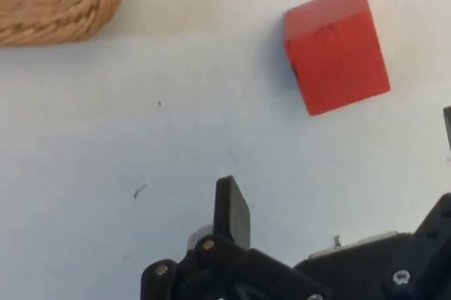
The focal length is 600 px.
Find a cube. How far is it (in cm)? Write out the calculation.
Location: (336, 51)
Opposite edges: (290, 64), (376, 36)
Apparent size = √((376 - 290)² + (64 - 36)²) = 90 px
True size ≈ 4.8 cm
Distance = focal length · true size / apparent size = 600 · 4.8 / 90 = 32.0 cm
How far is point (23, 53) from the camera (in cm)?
39.1
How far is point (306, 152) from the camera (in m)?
0.428
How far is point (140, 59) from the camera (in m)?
0.390
